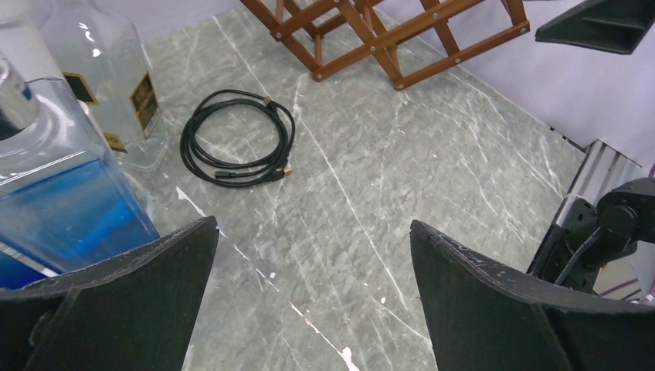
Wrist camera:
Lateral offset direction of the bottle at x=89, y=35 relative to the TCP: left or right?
left
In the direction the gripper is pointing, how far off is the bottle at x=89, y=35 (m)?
0.206 metres
